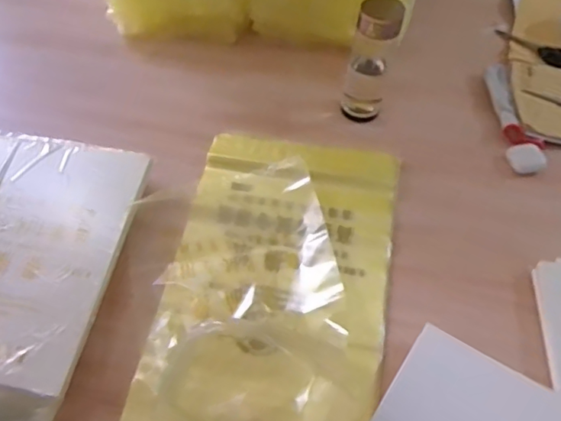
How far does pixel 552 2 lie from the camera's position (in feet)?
3.62

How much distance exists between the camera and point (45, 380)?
0.59m

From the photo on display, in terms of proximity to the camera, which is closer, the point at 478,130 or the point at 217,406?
the point at 217,406

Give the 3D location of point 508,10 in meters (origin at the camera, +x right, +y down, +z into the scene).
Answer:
(0.440, -0.388, 1.127)

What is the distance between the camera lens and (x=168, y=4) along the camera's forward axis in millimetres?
1036

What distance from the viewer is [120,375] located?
63.7cm

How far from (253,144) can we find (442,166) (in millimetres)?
298

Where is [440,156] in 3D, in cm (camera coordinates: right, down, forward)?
(24.9, -8.4, 88.4)

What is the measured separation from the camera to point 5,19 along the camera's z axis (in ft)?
3.95

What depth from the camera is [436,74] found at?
3.209ft

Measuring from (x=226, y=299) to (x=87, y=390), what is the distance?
20.4cm

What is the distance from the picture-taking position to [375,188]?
838 millimetres

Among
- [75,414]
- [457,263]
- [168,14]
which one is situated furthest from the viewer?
[168,14]

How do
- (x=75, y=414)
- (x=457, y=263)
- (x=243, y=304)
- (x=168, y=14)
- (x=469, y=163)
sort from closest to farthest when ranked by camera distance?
(x=75, y=414) < (x=243, y=304) < (x=457, y=263) < (x=469, y=163) < (x=168, y=14)

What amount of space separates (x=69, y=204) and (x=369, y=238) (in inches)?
17.17

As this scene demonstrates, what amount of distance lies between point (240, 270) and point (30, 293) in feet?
0.91

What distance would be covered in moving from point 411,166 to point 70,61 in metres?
0.92

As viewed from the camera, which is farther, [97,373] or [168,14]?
[168,14]

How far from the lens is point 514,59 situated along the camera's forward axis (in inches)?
40.12

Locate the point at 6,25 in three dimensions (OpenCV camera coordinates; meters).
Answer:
(-0.633, -0.425, 1.206)

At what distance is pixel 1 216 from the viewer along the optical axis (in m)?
0.73

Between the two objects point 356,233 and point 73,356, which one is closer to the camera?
point 73,356

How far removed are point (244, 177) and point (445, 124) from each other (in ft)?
1.13
